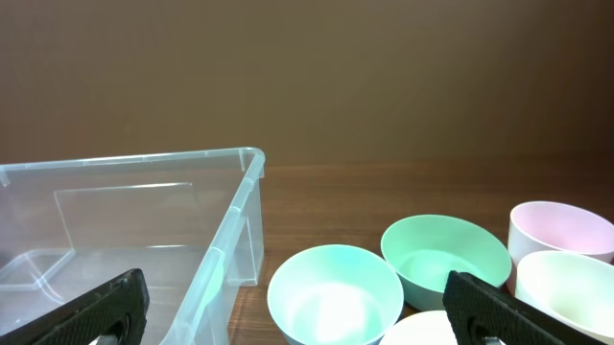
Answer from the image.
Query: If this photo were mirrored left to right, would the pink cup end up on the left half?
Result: yes
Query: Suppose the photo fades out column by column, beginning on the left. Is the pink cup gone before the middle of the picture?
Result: no
